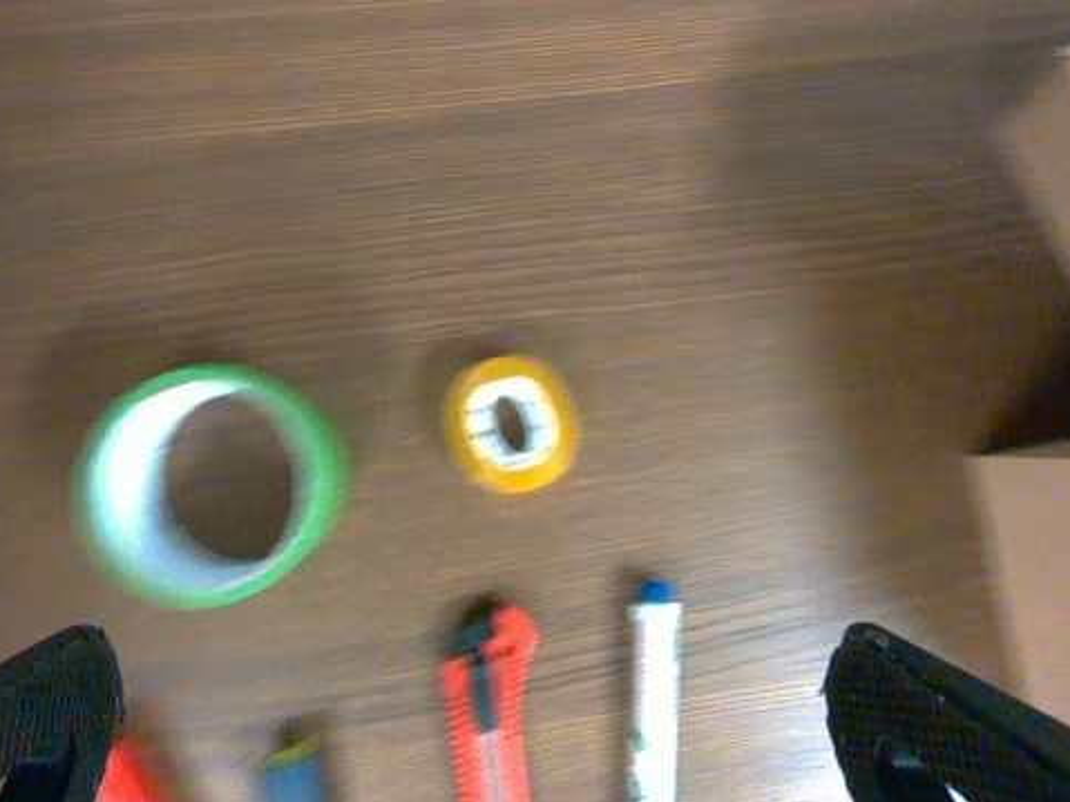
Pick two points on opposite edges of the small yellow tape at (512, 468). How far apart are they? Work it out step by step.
True size ≈ 5.8 cm
Opposite edges: (480, 363), (541, 485)
Size in pixels = √((541 − 480)² + (485 − 363)²) = 136 px
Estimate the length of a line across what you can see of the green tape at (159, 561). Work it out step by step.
True size ≈ 9.0 cm
Opposite edges: (120, 397), (291, 568)
Size in pixels = √((291 − 120)² + (568 − 397)²) = 242 px
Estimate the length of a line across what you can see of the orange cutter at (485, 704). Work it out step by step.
True size ≈ 3.2 cm
Opposite edges: (447, 704), (521, 704)
Size in pixels = 521 − 447 = 74 px
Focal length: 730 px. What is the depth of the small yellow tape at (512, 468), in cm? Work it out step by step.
Depth = focal length × true size / size in pixels = 730 × 5.8 / 136 = 31.1 cm
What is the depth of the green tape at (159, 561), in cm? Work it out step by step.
Depth = focal length × true size / size in pixels = 730 × 9.0 / 242 = 27.1 cm
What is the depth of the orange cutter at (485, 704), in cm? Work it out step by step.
Depth = focal length × true size / size in pixels = 730 × 3.2 / 74 = 31.6 cm
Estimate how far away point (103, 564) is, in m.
0.317
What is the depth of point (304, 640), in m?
0.318
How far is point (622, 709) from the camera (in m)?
0.322
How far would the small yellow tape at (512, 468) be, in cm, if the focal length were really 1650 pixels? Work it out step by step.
Depth = focal length × true size / size in pixels = 1650 × 5.8 / 136 = 70.4 cm
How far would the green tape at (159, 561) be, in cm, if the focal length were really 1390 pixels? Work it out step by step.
Depth = focal length × true size / size in pixels = 1390 × 9.0 / 242 = 51.7 cm
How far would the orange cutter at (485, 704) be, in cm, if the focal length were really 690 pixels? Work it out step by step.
Depth = focal length × true size / size in pixels = 690 × 3.2 / 74 = 29.8 cm
